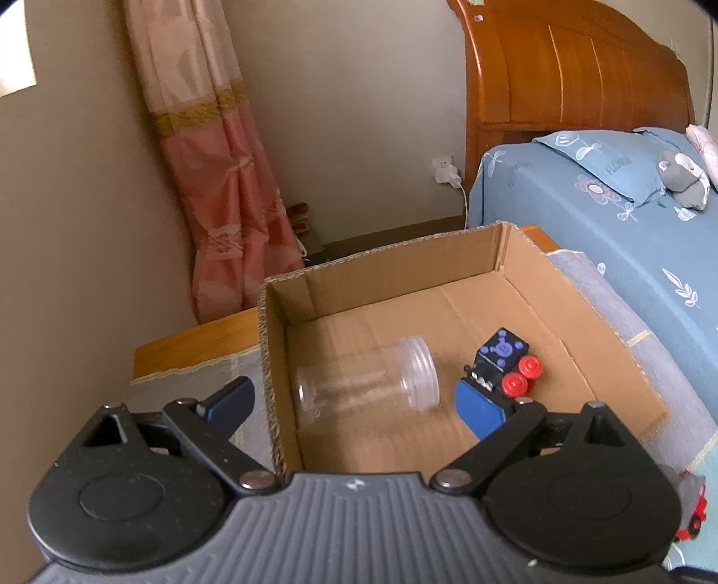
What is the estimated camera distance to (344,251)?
1275mm

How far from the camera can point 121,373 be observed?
36.9cm

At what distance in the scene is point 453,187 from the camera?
46.78 inches

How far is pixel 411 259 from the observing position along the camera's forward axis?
31.4cm

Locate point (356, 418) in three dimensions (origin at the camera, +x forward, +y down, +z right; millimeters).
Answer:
(249, 91, 1)

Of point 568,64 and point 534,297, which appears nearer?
point 534,297

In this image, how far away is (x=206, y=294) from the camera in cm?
73.3

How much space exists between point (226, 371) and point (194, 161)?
1.870ft

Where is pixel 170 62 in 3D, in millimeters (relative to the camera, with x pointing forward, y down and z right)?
(464, -479, -370)

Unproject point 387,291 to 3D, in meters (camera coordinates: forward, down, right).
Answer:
(0.332, -0.010, 0.033)

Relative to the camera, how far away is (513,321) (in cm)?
29.9

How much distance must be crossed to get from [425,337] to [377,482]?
25.4 cm

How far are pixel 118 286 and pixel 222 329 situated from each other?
22.9 cm

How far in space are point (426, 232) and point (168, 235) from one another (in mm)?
977

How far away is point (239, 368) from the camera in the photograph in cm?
31.0

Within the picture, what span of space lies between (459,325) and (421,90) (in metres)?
1.002

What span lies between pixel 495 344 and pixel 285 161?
99.3 centimetres

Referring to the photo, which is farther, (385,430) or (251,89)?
(251,89)

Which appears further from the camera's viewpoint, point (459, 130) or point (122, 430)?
point (459, 130)

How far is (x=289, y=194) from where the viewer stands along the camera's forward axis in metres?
1.112

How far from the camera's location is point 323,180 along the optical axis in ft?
3.653

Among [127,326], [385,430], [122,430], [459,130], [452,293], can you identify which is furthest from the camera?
[459,130]

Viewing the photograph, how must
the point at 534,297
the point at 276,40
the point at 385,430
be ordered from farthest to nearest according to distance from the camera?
the point at 276,40
the point at 534,297
the point at 385,430
